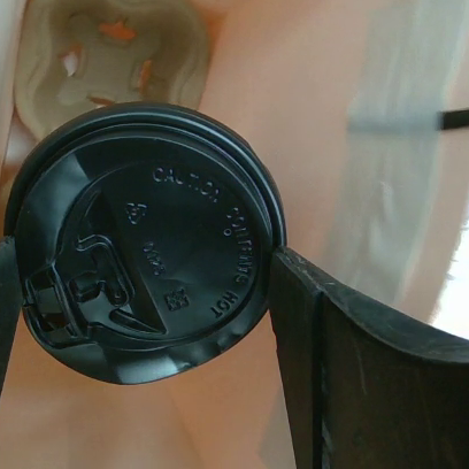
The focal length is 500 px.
Before I do anything, I need to know how wide the black lid is. -> approx. 0.075 m
i need the depth for the black lid -> approx. 0.137 m
